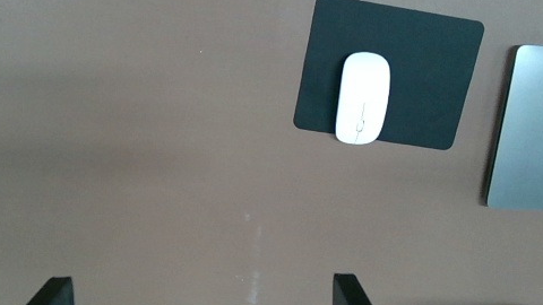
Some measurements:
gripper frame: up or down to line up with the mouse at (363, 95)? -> up
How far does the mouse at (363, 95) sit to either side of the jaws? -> right: 6 in
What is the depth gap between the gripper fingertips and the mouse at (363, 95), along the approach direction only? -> 14 in
